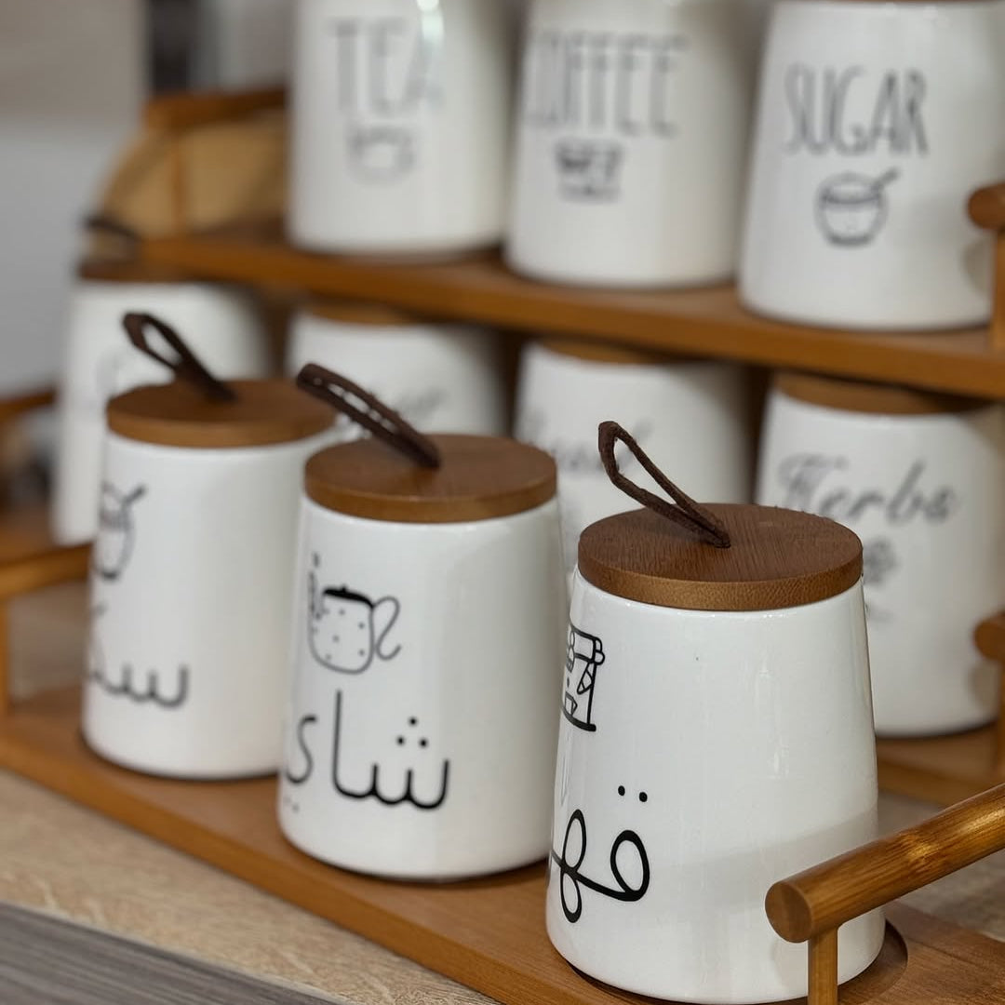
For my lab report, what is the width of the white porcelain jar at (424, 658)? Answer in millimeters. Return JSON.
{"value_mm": 80}
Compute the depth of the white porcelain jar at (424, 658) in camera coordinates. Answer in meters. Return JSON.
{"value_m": 0.832}
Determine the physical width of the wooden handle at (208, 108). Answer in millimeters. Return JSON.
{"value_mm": 12}
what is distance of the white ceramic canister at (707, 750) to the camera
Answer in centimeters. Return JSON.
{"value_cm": 75.3}
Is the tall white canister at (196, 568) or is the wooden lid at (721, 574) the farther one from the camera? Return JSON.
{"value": "tall white canister"}
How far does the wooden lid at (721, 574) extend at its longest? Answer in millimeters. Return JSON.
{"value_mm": 78}
